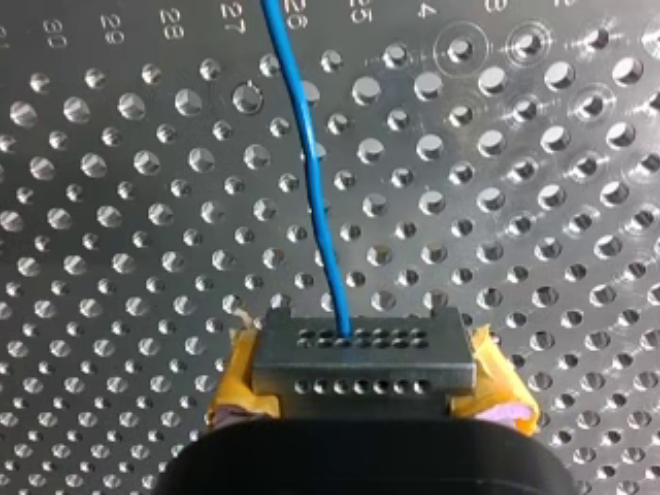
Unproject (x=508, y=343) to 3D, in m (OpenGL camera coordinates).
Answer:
(0.070, -0.038, -0.240)

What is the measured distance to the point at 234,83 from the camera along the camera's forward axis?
8.14 inches

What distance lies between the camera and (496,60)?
192mm

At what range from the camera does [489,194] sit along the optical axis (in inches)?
8.41

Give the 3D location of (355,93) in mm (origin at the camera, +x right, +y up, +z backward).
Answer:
(8, 50, -203)

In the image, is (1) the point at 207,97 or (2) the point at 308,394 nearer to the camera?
(2) the point at 308,394

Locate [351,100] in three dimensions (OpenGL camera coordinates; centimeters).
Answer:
(0.7, 4.8, -20.4)

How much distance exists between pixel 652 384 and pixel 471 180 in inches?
4.52

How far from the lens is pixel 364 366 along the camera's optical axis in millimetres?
110

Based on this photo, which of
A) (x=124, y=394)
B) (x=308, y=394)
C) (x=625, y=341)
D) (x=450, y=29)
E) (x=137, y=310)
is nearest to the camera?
(x=308, y=394)

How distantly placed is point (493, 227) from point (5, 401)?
232 mm

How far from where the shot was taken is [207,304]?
0.250 m

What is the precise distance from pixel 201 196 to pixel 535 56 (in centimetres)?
12.2

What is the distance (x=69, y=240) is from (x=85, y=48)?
0.075 m

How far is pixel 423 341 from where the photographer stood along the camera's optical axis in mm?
116

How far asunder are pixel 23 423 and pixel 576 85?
277 mm

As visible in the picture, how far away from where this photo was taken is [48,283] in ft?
0.835

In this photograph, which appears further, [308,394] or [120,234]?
[120,234]

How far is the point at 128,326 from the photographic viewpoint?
0.260 metres

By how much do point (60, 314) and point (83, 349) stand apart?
19 mm

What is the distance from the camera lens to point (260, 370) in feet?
0.371

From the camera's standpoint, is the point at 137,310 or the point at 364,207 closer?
the point at 364,207

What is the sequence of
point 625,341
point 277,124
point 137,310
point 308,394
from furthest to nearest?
point 137,310, point 625,341, point 277,124, point 308,394
